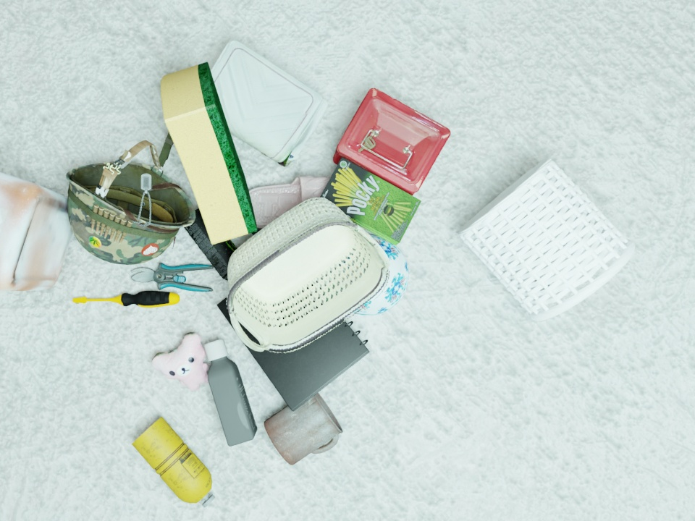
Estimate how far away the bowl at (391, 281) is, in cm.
113.4
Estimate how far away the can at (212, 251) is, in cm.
116.6
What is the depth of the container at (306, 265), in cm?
104.2
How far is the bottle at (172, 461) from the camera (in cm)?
114.3
